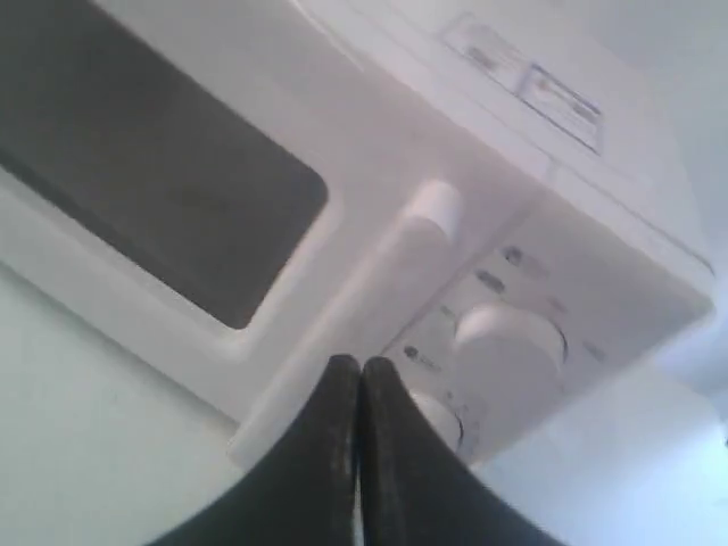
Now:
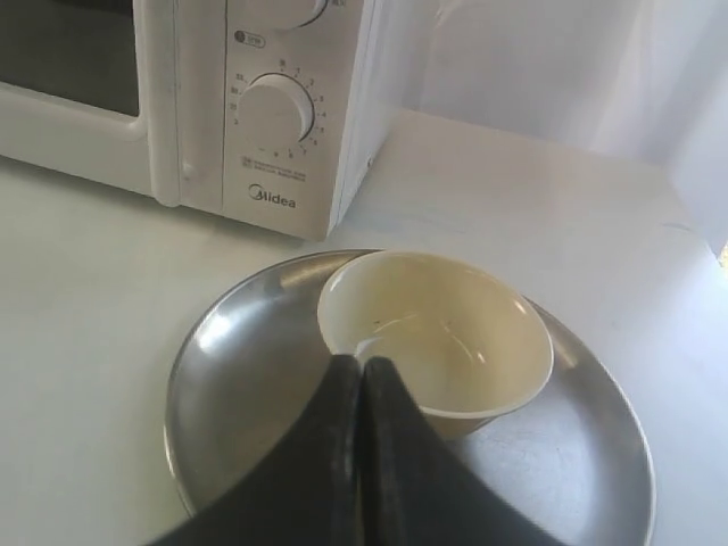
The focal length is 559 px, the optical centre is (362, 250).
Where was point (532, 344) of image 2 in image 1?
out of view
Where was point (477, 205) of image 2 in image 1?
[547, 442]
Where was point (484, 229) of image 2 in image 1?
[553, 490]
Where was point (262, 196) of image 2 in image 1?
hidden
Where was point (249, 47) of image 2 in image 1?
[417, 369]
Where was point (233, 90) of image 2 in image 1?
hidden
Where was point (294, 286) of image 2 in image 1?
out of view
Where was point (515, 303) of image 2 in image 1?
out of view
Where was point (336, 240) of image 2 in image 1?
hidden
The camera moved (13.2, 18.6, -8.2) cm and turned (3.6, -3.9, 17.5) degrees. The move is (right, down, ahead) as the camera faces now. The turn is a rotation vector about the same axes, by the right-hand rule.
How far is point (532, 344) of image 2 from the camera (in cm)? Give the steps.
Same point in image 1: out of view, so can't triangulate
Estimated depth ~ 31.7 cm
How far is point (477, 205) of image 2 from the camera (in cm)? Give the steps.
Same point in image 1: (547, 442)
Lens distortion: small
Without the rotation = (547, 442) rotated by (-3.6, 3.9, -17.5) degrees = (652, 413)
Shift in y = 413 - 205 = 208 px
Pixels from centre = 413 - 250 = 163 px
Depth = (focal length * move down - pixels from centre * move ahead) / shift = (559 * 18.6 - 163 * (-8.2)) / 208 = (10397.4 - (-1336.6)) / 208 = 11734 / 208 = 56.4 cm
